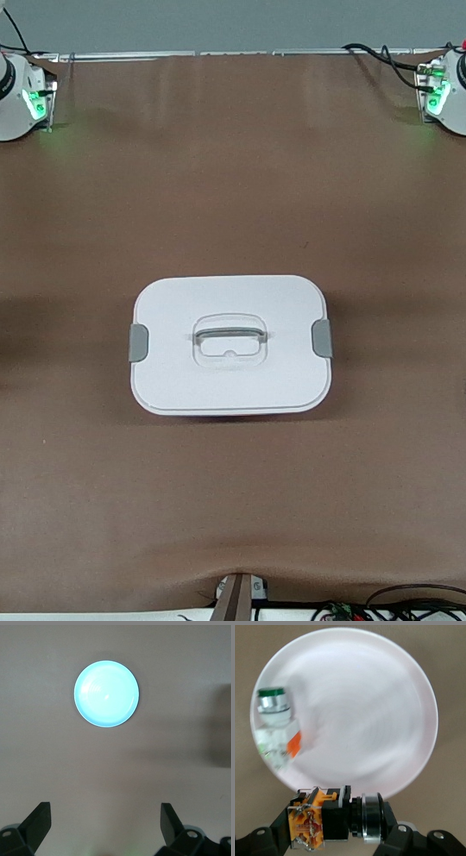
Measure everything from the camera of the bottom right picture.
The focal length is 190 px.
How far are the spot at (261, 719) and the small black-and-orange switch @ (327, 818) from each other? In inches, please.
4.6in.

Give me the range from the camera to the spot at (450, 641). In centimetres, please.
16.3cm.

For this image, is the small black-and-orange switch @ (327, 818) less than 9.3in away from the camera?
Yes.

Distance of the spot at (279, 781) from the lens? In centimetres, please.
24.1cm.

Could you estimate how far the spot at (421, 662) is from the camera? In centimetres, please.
17.2cm.

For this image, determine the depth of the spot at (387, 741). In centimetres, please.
20.4cm.

